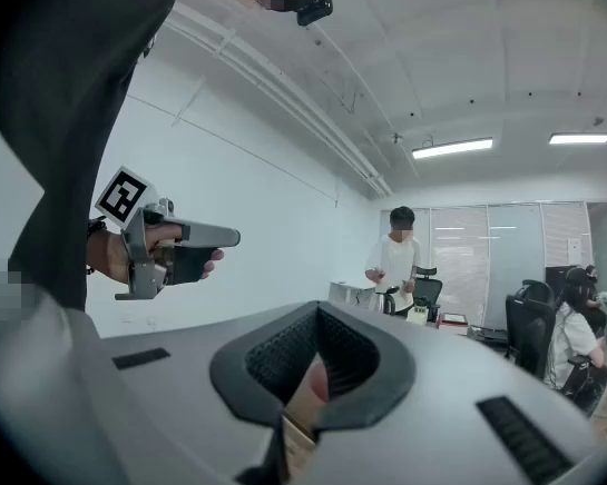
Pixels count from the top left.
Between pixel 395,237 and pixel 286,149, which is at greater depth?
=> My answer is pixel 286,149.
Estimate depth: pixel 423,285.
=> It's 2.10 m away.
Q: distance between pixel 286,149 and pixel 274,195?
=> Looks like 0.69 m.
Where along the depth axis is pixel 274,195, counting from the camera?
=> Approximately 2.02 m.
